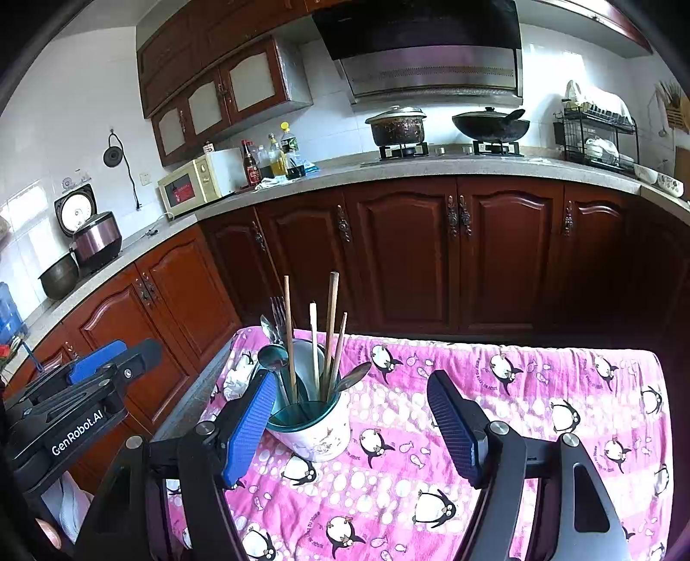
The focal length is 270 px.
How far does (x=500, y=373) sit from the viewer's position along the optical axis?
337 mm

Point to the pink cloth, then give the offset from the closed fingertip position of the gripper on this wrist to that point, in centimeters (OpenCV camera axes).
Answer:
(496, 414), offset (21.5, 12.1, 19.1)

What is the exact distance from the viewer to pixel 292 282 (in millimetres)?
1202

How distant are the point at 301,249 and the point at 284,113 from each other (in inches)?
34.95

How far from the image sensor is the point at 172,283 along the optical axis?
1.037m

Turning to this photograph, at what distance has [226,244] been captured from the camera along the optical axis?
1.188 m

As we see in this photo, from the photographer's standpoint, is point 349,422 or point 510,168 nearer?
point 349,422

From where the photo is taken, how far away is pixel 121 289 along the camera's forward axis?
31.12 inches

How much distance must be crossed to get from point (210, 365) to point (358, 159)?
1.354 meters

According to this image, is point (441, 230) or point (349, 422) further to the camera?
point (441, 230)

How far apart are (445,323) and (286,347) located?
0.888 m

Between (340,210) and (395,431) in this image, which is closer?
(395,431)

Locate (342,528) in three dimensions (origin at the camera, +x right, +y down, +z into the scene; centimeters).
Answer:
(-0.6, 26.9, 23.9)

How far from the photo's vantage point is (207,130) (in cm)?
110.9

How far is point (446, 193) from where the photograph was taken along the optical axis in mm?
776

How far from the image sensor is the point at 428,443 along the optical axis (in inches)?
12.57

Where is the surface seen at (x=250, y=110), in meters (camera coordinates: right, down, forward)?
(-0.491, -0.987, 1.006)

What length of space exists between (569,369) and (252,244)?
1.205m
